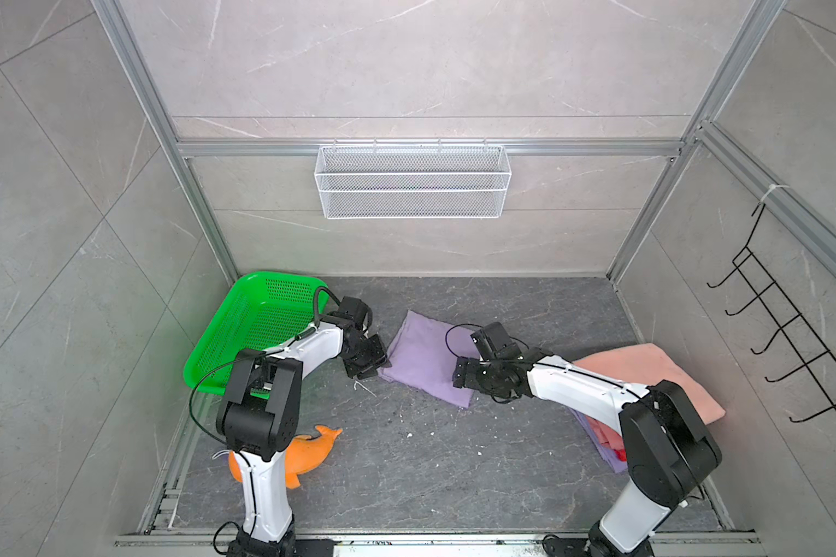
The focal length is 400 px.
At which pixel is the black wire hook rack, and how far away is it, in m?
(818, 367), 0.650 m
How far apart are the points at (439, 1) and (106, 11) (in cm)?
60.3
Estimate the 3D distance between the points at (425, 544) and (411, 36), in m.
0.990
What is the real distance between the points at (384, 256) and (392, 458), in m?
0.606
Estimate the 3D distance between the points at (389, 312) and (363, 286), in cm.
13.2
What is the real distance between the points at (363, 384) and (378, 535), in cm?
33.5
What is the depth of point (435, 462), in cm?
87.4
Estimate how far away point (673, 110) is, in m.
0.888
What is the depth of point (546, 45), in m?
0.781
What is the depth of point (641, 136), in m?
0.932
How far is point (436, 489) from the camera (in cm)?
83.5
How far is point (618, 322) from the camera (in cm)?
112.7
